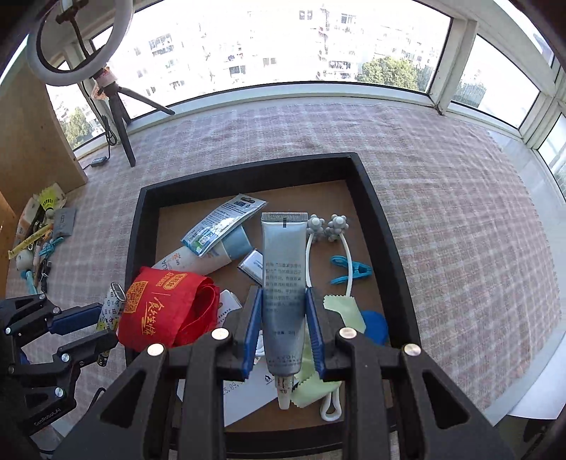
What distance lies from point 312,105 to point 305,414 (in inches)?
21.05

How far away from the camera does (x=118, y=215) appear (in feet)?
1.007

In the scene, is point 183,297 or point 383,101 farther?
point 383,101

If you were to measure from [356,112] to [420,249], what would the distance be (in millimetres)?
320

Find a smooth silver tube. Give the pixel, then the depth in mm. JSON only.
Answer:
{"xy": [284, 282], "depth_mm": 120}

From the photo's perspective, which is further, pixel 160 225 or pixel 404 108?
pixel 404 108

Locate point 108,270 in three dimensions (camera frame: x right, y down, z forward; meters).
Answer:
(-0.281, 0.056, 0.263)

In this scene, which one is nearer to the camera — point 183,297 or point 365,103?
point 183,297

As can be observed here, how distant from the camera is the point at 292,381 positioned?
0.373 feet

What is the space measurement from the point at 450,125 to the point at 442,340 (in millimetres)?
541

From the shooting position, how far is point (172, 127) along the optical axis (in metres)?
0.406

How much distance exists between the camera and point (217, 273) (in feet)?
0.842

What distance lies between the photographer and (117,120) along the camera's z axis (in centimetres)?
28.5

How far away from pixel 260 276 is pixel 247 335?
0.107 m

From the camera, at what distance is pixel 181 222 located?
0.292 meters

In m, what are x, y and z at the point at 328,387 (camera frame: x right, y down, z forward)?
(0.043, 0.147, 0.171)

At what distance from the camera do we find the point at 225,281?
253 mm

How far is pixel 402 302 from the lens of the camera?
0.191m
